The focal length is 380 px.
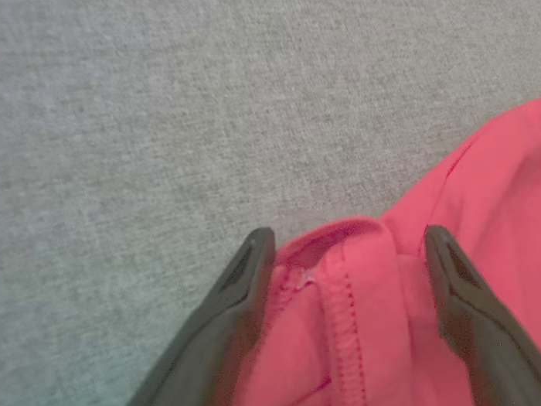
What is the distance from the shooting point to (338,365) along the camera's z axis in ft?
0.30

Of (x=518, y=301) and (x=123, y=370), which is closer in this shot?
(x=123, y=370)

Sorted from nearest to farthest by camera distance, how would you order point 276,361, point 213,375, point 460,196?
point 213,375
point 276,361
point 460,196

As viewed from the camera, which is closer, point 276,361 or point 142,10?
point 276,361

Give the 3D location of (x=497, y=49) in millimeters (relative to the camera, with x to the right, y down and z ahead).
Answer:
(108, -74, 164)

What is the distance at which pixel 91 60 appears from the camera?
11.6cm

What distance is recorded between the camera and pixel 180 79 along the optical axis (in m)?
0.12

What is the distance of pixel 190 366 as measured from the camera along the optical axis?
0.07 m

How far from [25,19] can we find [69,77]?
2.1 cm

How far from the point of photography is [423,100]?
142mm

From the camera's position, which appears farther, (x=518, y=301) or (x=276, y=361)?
(x=518, y=301)

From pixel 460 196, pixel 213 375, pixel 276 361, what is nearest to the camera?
pixel 213 375

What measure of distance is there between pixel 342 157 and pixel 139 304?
0.241 feet

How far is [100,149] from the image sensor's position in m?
0.11

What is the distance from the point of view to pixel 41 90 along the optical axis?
110mm

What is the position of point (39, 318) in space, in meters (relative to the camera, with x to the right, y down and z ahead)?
(-0.052, 0.026, 0.096)

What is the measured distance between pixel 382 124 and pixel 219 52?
0.06 metres

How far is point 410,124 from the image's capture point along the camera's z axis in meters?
0.14

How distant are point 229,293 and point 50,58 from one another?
82 mm

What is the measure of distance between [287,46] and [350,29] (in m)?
0.03

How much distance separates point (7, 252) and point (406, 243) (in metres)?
0.10

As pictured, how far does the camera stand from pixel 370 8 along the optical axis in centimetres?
14.9

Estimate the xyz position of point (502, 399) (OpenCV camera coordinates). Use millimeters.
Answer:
(38, 33, 55)
